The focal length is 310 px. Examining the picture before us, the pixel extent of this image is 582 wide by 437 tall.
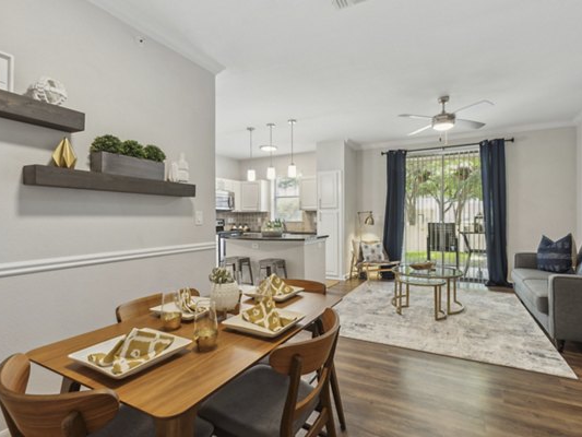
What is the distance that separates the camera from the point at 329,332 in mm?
1219

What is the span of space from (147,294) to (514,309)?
437cm

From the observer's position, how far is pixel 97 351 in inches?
46.3

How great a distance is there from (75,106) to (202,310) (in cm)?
161

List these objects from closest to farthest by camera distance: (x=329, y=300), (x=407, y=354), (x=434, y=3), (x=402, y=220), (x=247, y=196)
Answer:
(x=329, y=300)
(x=434, y=3)
(x=407, y=354)
(x=402, y=220)
(x=247, y=196)

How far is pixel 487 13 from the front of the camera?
231cm

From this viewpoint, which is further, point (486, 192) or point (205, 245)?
point (486, 192)

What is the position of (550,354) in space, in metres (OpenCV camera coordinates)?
(2.35, 1.23, 2.77)

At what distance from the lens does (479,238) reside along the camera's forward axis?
5662mm

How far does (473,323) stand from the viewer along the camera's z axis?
3547 mm

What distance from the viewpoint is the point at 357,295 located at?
194 inches

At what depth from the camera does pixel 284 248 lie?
15.3 ft

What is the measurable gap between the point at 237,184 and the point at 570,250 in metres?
6.19

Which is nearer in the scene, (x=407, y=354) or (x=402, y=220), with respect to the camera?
(x=407, y=354)

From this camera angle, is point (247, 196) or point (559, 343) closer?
point (559, 343)

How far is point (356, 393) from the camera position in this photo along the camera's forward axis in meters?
2.25

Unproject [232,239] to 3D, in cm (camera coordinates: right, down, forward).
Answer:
(-93, 34, 501)

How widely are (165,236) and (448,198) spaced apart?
5.21m

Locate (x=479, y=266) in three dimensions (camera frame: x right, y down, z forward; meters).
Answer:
(3.50, 0.88, 5.71)

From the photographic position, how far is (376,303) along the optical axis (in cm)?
445

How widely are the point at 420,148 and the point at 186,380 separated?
240 inches

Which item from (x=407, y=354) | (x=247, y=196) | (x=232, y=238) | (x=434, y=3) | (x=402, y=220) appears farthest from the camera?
(x=247, y=196)

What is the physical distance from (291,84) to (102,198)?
2351 mm
